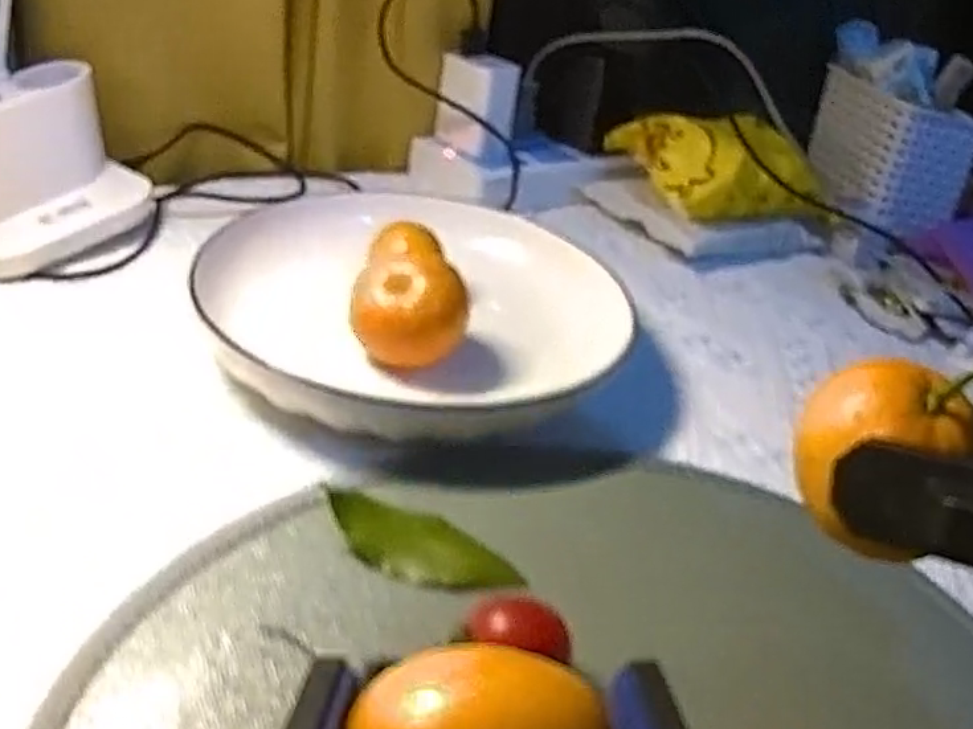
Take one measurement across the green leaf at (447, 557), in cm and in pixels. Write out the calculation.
True size ≈ 5.9 cm
Edges: (333, 521), (526, 582)
Size in the image = sqrt((526 - 333)^2 + (582 - 521)^2) = 202 px
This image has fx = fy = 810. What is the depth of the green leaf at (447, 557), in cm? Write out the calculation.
Distance = focal length * true size / size in the image = 810 * 5.9 / 202 = 23.7 cm
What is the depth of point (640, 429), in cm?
30.9
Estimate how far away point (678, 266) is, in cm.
43.4
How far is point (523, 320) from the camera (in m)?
0.346
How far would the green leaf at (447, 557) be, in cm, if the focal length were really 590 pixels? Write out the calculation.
Distance = focal length * true size / size in the image = 590 * 5.9 / 202 = 17.2 cm
